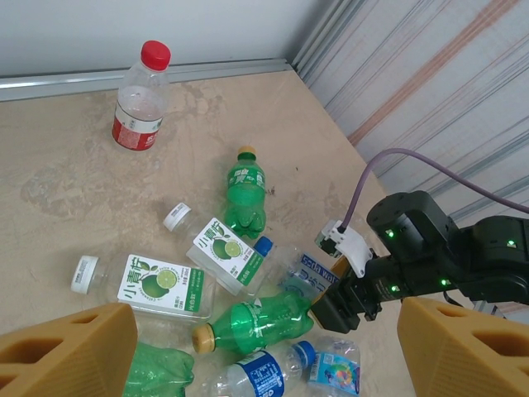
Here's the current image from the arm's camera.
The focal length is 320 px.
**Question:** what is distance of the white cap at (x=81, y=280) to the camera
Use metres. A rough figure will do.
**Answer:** 0.34

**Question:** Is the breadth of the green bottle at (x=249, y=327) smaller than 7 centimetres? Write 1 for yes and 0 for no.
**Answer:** 1

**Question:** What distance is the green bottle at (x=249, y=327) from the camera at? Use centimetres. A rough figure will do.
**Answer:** 38

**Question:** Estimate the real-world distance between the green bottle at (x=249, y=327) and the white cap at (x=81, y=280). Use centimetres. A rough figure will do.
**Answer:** 19

